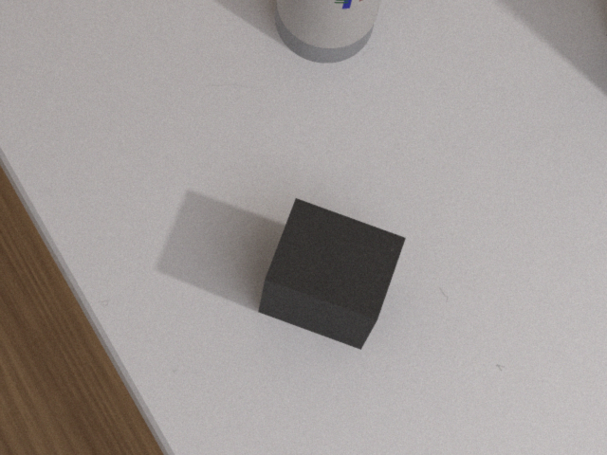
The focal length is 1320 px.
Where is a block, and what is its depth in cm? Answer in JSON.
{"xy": [330, 274], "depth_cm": 49.5}
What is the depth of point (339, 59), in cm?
57.4
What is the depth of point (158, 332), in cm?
53.2
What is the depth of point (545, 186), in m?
0.57
